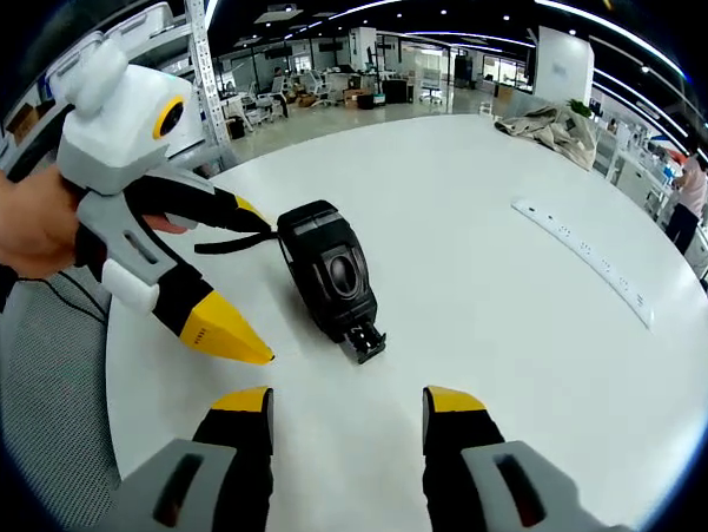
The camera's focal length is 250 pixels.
The range offset of point (423, 250) beyond point (322, 262) is 0.105 m.
Checking point (370, 65) against point (206, 137), the farther from the camera turns out to be point (370, 65).
Seen from the camera, point (329, 122) lies at a depth of 3.270 m.
From the viewpoint of this photo, point (527, 319) is 0.184 m away.
In camera coordinates, point (312, 383) has a depth of 0.165 m.
distance from point (206, 137) to point (370, 65) is roughly 4.674 m
Straight-line distance, point (423, 250) to point (322, 262): 0.140 m.
